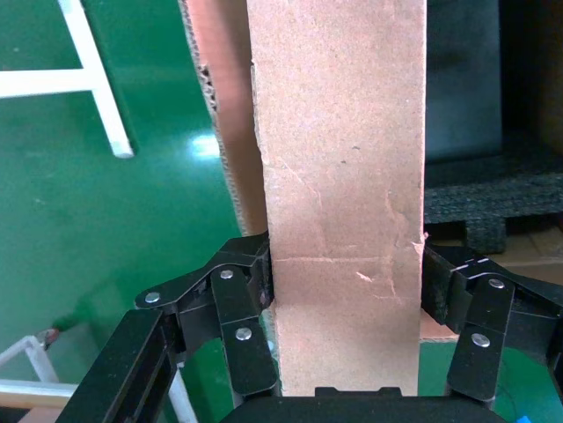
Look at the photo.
<question>The spot seen at <342, 159>: less than 20 cm from camera? Write 1 for yes and 0 for no.</question>
<answer>1</answer>
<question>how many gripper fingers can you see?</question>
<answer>Two gripper fingers are visible, one on the left and one on the right.</answer>
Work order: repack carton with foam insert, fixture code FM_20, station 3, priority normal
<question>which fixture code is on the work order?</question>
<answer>The fixture code is FM_20.</answer>
<question>How far is the surface at <365, 378> from me, looking through this camera?</question>
<answer>The distance from the camera to the surface at <365, 378> is 14.4 cm.</answer>
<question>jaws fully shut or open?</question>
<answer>The jaws are open, with one on each side of the cardboard.</answer>
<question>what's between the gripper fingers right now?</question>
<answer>A flat brown piece of cardboard is between the fingers.</answer>
